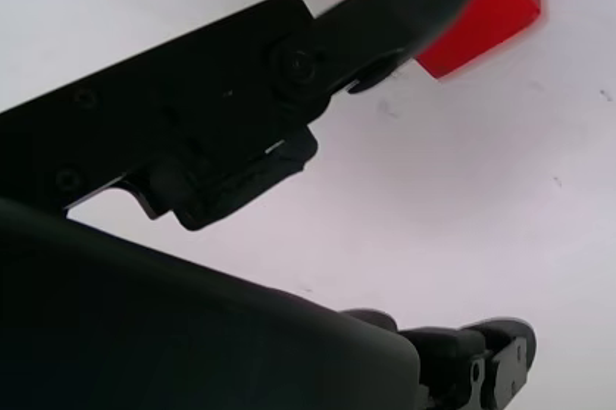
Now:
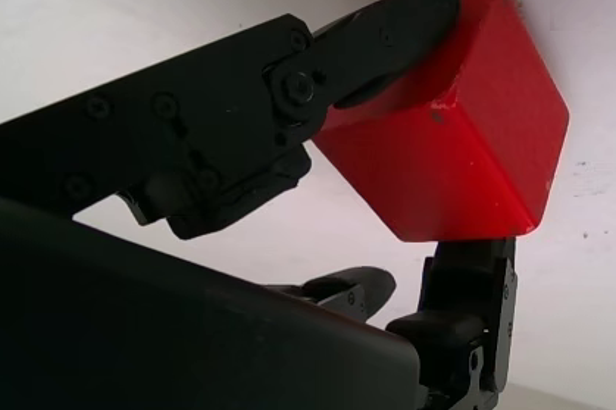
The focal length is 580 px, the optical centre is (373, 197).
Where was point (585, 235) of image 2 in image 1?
[558, 178]
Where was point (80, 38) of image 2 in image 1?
[109, 48]
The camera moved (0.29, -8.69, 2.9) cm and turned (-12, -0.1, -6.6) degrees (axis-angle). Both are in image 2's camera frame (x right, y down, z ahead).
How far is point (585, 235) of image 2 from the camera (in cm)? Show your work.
Match in image 1: (558, 178)
Lens distortion: small
With the camera's turn undone = (558, 178) rotated by (12, 0.1, 6.6) degrees = (572, 76)
Disparity in y = 76 - 235 = -159 px
Pixels from centre = 76 - 197 = -121 px
Depth = (focal length * move down - pixels from centre * move ahead) / disparity = (580 * (-8.69) - (-121) * 2.9) / (-159) = (-5040.2 - (-350.9)) / (-159) = -4689.3 / (-159) = 29.5 cm
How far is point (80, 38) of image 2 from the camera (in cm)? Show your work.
Match in image 1: (109, 48)
Lens distortion: small
With the camera's turn undone = (109, 48) rotated by (12, 0.1, 6.6) degrees = (115, -124)
Disparity in y = -124 - 38 = -162 px
Pixels from centre = -124 - 197 = -321 px
Depth = (focal length * move down - pixels from centre * move ahead) / disparity = (580 * (-8.69) - (-321) * 2.9) / (-162) = (-5040.2 - (-930.9)) / (-162) = -4109.3 / (-162) = 25.4 cm
